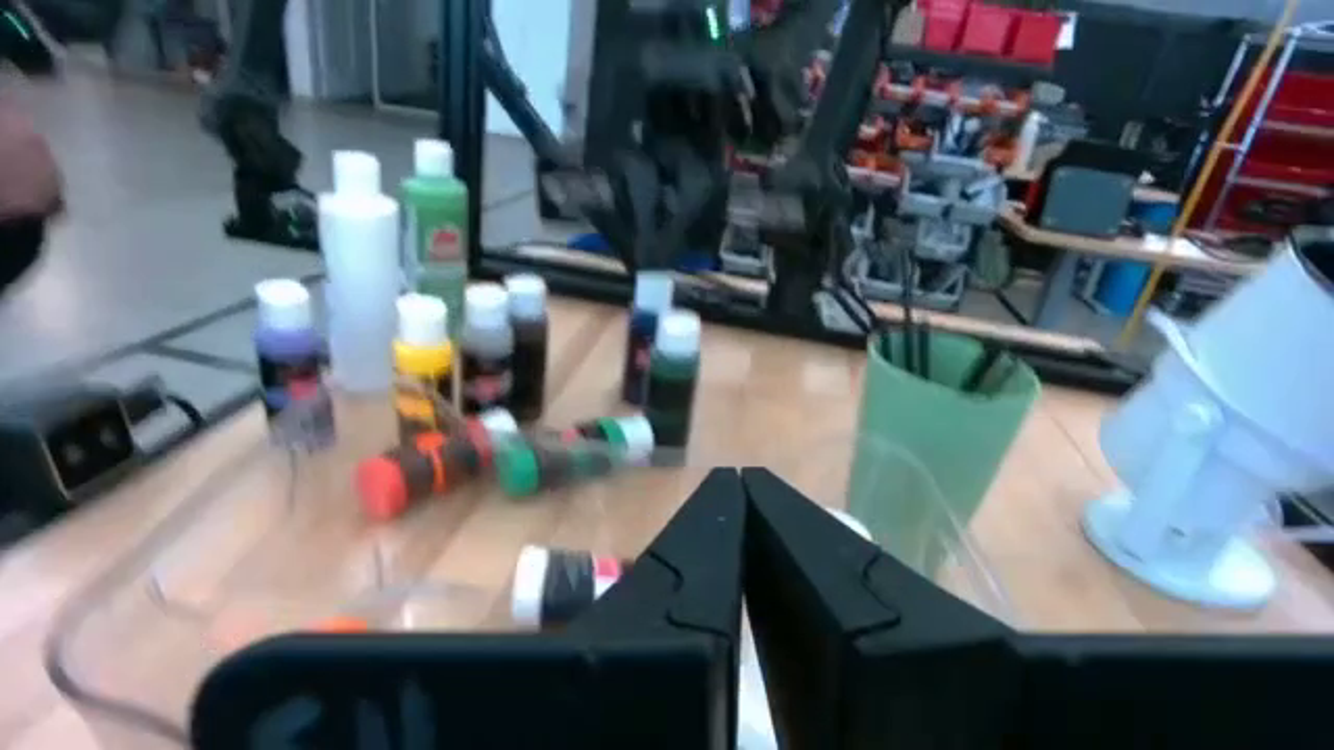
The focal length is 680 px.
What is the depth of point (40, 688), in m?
0.26
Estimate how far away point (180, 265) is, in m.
2.86
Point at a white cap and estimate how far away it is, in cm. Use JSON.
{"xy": [280, 292], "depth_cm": 38.9}
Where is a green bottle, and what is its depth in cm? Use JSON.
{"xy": [432, 188], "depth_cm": 51.5}
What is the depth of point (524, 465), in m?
0.39
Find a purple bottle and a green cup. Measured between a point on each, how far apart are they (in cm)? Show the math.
Purple bottle: at (299, 405), depth ~ 40.7 cm
Green cup: at (947, 426), depth ~ 32.3 cm
Offset across the image ~ 35.7 cm
Depth offset = 40.7 - 32.3 = 8.4 cm
Total distance = sqrt(offset across the image**2 + depth offset**2) = sqrt(35.7**2 + 8.4**2) = 36.7 cm
